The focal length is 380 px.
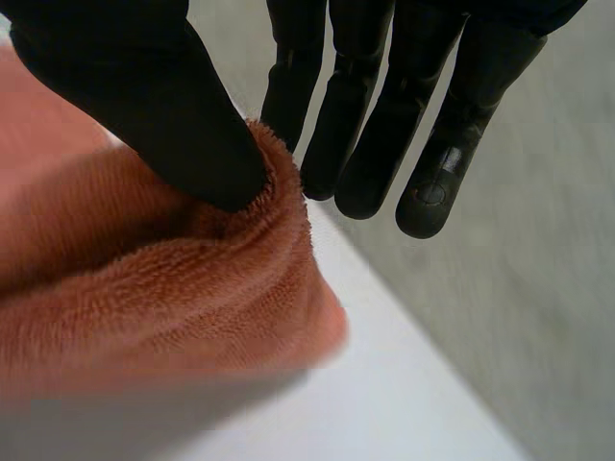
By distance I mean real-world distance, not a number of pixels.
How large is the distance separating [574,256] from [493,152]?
0.600 feet

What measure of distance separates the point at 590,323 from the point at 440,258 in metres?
0.212

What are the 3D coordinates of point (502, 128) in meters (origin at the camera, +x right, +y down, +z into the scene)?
(0.290, -0.145, 0.550)

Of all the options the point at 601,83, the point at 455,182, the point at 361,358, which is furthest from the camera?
the point at 601,83

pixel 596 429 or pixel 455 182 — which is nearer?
pixel 455 182

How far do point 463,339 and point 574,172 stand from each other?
287 mm

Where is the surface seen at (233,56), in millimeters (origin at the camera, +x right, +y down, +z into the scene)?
(-140, -337, 742)

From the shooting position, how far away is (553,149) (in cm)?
52.4

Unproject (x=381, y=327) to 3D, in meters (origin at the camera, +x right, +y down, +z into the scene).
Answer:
(0.100, 0.128, 0.487)

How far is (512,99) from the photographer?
0.544m

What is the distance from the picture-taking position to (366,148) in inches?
5.32

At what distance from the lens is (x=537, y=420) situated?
544 millimetres

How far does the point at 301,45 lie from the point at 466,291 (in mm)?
530

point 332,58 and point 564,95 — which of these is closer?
point 564,95

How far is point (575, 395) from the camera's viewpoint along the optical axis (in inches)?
20.63

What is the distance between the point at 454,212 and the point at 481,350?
0.702 ft

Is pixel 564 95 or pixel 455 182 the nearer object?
pixel 455 182

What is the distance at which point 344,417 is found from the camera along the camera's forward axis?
311 millimetres

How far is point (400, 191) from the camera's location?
61.6cm

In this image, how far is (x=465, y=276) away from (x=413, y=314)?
10.2 cm

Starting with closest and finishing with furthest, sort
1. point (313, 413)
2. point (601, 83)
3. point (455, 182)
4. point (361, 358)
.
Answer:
point (455, 182)
point (313, 413)
point (361, 358)
point (601, 83)

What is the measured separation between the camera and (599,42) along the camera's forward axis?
499 mm

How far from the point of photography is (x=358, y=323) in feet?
1.453
